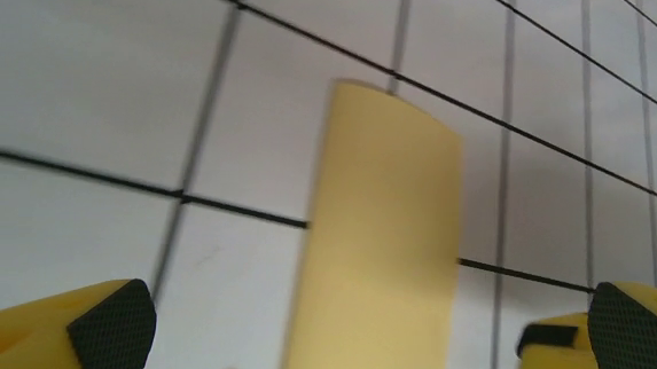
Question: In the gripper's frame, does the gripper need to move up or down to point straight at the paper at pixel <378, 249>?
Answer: down

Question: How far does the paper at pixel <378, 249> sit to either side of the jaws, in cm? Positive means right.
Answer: +0.5

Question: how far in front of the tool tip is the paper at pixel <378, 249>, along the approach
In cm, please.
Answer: 12.3

